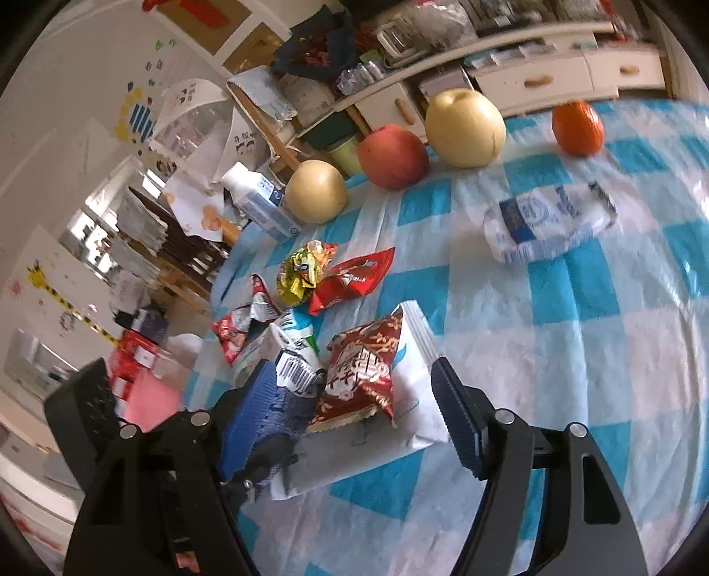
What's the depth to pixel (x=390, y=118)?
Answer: approximately 1.057 m
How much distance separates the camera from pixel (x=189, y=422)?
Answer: approximately 0.065 m
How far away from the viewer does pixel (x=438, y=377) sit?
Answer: approximately 0.097 m
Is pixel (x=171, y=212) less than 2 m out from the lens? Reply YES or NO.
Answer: YES
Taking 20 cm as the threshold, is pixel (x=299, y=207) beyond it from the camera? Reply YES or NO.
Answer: YES
